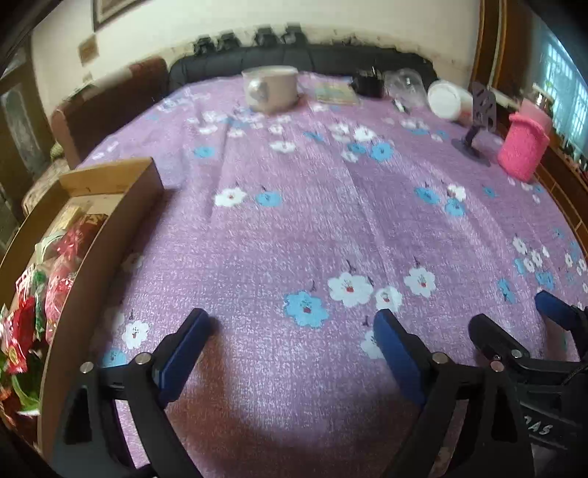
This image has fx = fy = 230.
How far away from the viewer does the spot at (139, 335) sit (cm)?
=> Maybe 10.5 cm.
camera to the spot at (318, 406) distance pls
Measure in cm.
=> 8.8 cm.
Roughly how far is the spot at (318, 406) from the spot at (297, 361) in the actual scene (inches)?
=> Roughly 1.0 in in a straight line.
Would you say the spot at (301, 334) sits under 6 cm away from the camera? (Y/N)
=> N.
